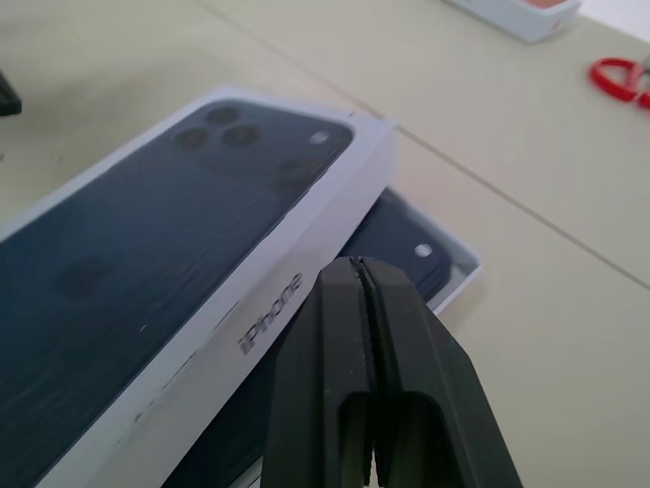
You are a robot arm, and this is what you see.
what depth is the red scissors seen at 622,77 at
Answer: About 347mm
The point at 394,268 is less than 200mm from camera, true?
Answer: Yes
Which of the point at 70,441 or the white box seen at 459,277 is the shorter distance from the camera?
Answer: The point at 70,441
